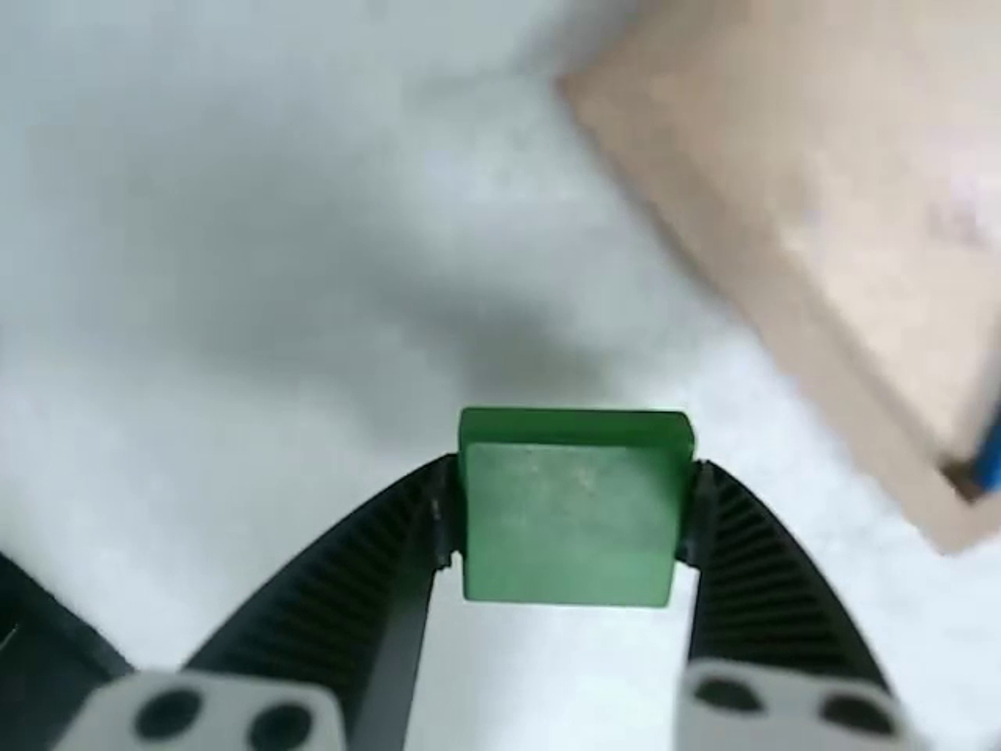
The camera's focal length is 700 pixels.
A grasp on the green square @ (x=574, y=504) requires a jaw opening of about 3.9 centimeters.
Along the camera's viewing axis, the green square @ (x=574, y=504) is 11.7 centimeters out.
